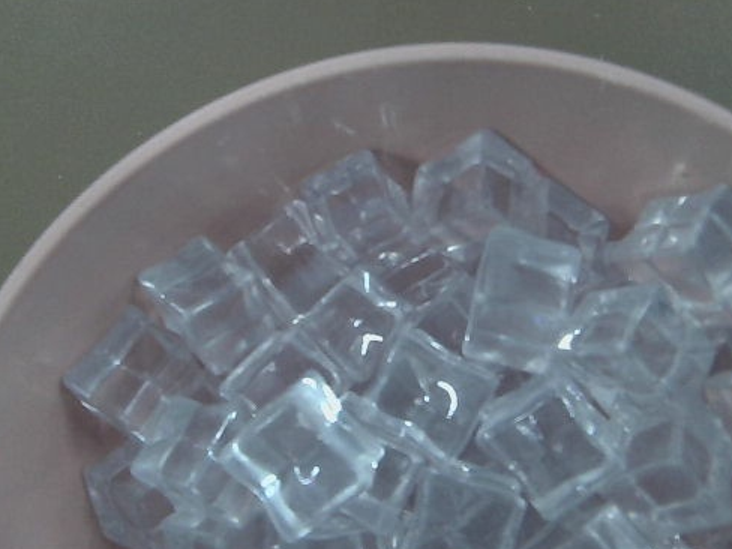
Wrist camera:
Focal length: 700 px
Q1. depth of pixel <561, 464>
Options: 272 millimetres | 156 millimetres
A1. 156 millimetres

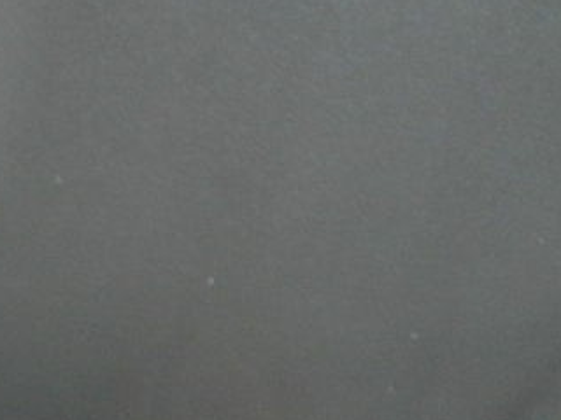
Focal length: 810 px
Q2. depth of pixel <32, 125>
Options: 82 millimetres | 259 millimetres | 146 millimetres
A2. 146 millimetres

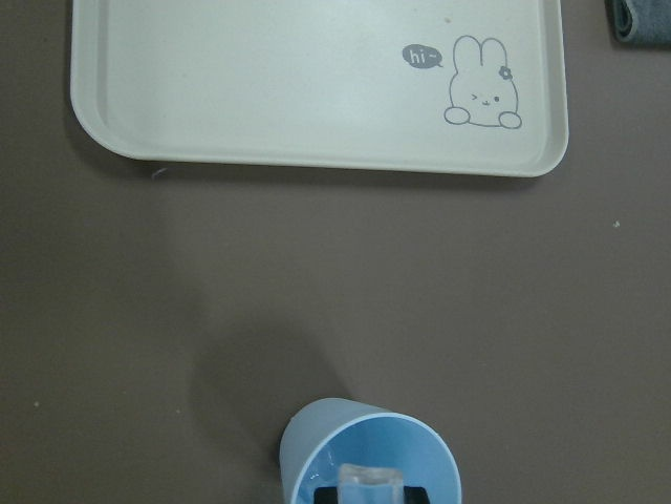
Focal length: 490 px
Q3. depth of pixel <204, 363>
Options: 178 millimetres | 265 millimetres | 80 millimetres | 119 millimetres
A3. 265 millimetres

